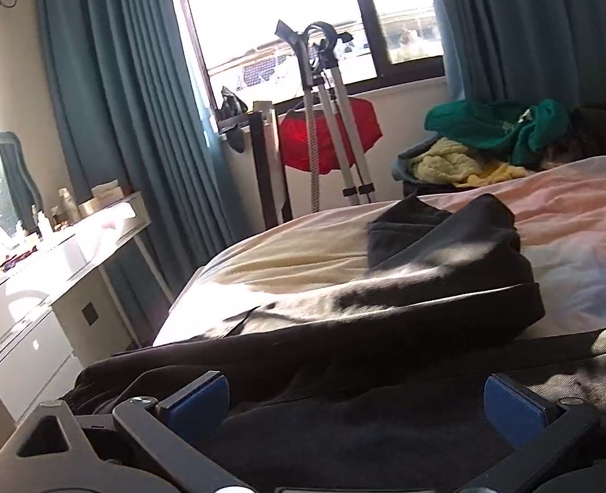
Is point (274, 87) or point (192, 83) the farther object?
point (274, 87)

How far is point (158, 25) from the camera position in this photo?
5.387 feet

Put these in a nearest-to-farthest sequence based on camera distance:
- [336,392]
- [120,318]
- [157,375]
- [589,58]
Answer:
[336,392], [157,375], [589,58], [120,318]

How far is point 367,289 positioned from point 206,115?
1638 millimetres

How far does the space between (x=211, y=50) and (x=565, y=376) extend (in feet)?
7.014

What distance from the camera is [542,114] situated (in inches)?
50.38

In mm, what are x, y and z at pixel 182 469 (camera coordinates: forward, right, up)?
(69, -24, -42)

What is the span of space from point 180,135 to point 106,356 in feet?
3.609

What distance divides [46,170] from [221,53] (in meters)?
1.036

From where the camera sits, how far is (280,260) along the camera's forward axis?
65.3 cm

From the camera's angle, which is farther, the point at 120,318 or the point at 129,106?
the point at 120,318

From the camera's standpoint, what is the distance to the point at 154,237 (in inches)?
76.27

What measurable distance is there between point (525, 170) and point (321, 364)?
130.3 centimetres

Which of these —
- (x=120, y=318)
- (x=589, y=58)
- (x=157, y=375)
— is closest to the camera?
(x=157, y=375)

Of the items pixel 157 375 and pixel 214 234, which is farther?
pixel 214 234

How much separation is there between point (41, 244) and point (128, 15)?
1143 mm

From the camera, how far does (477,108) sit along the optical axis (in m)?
1.539

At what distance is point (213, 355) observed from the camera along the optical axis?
0.354 metres

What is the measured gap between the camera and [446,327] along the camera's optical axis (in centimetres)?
31.2

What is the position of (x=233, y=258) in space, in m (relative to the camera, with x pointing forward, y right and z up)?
(0.722, -0.121, -0.020)

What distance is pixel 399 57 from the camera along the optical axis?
1.804 meters

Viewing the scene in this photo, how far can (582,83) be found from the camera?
1523 millimetres

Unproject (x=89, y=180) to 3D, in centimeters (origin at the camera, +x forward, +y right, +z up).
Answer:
(191.0, -110.0, 35.0)
